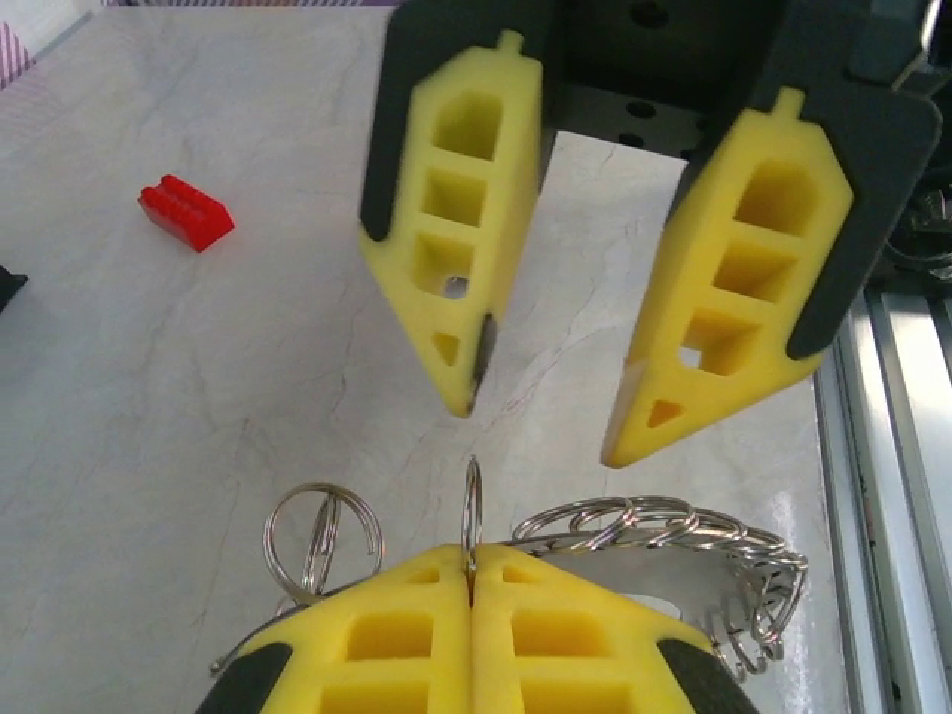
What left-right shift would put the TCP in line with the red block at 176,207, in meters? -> left: 0.19 m
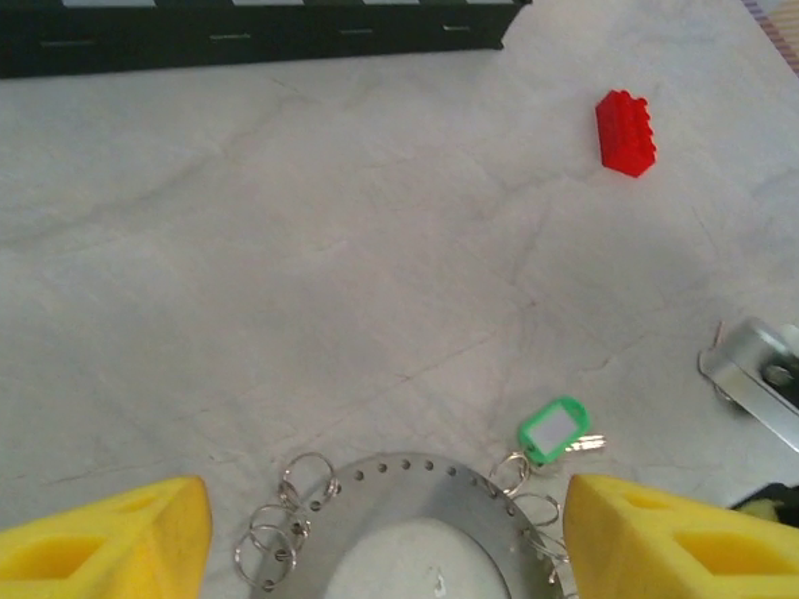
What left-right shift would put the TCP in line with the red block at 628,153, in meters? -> right: 0.18 m
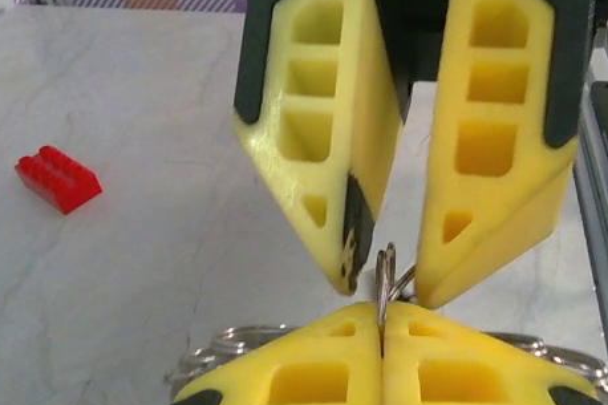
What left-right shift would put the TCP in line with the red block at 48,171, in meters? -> left: 0.25 m
